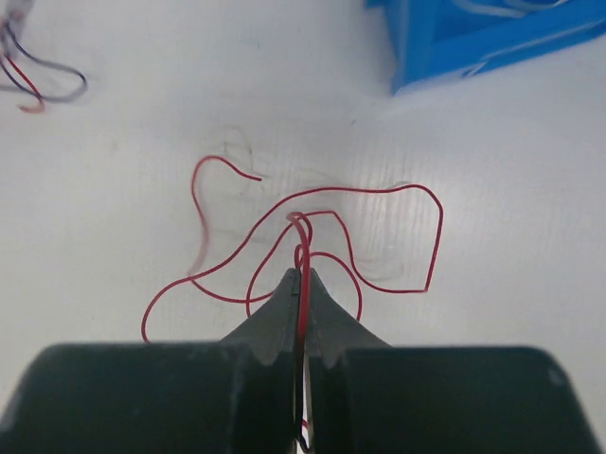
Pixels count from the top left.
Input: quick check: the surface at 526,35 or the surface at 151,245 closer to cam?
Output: surface at 526,35
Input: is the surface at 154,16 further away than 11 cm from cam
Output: yes
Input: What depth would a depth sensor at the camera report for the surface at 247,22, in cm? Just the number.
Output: 23.4
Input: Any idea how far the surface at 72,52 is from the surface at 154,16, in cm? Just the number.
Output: 6.2
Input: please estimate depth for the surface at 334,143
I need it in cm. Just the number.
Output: 24.1
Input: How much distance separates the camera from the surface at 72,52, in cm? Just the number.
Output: 24.5
